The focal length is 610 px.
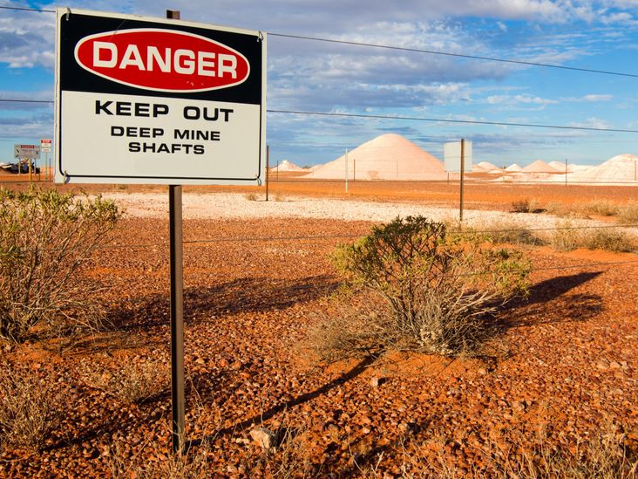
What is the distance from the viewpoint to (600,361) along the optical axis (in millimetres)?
6128

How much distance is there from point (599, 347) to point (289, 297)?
3.96 metres

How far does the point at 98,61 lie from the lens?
3493 mm

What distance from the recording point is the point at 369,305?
677 centimetres

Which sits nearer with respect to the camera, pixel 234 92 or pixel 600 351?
pixel 234 92

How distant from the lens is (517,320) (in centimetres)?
765

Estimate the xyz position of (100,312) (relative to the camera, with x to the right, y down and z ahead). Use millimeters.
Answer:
(-2380, 798, 6575)

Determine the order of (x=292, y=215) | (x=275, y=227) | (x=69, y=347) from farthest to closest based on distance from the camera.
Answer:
1. (x=292, y=215)
2. (x=275, y=227)
3. (x=69, y=347)

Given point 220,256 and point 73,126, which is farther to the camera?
point 220,256

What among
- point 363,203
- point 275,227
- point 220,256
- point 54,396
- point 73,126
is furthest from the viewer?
point 363,203

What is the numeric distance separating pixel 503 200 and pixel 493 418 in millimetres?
35178

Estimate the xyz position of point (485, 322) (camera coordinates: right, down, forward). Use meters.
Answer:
(2.00, 1.00, 7.46)

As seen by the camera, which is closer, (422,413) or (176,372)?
(176,372)

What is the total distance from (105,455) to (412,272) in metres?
3.51

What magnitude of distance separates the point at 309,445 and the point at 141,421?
1.28 meters

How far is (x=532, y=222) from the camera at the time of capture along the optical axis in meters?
20.7

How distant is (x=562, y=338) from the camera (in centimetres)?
690

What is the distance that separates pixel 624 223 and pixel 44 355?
18015 mm

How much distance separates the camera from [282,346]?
6.41 metres

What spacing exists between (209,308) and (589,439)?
15.9 feet

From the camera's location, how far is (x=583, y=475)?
11.8 ft

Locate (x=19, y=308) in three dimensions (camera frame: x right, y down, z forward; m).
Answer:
(-3.02, 0.69, 6.05)

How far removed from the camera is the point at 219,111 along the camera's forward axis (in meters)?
3.83
